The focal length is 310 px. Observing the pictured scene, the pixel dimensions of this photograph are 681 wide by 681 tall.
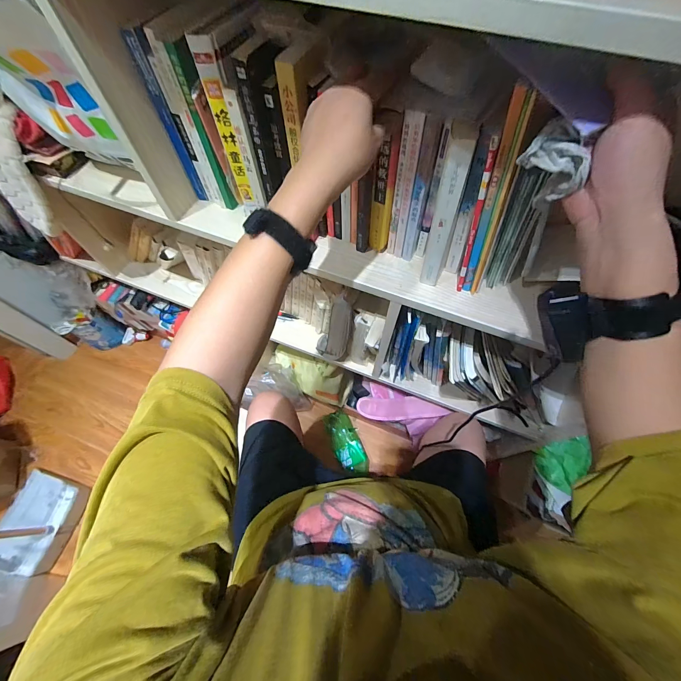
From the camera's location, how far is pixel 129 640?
142 mm

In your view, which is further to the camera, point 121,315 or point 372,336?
point 121,315

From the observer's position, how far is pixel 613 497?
0.840 feet

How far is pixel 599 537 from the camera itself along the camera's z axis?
0.247 m

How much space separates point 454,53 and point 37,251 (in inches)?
47.87

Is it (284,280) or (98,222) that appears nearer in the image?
(284,280)

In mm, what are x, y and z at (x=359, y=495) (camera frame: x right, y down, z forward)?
(26, 210, 422)

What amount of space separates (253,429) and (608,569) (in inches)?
22.63

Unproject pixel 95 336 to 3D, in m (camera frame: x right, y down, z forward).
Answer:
(-0.939, -0.015, 1.192)

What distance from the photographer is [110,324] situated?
1.207 metres

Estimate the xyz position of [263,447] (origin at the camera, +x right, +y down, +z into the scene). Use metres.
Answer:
(-0.156, 0.217, 0.629)

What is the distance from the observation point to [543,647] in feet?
0.642

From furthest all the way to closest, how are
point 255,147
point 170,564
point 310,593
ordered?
point 255,147 > point 310,593 > point 170,564

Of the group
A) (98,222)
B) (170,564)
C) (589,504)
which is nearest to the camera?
(170,564)

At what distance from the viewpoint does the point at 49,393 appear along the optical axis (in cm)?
122.3

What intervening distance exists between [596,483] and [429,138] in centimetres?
37.9

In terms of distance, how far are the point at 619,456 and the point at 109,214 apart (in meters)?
0.965

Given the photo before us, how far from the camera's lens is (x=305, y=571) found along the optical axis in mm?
261

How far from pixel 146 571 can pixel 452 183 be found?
0.410 meters

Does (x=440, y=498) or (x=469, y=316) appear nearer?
(x=469, y=316)

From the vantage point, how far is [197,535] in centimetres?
18.8

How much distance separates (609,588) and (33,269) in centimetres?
154.2

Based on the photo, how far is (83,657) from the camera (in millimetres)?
132
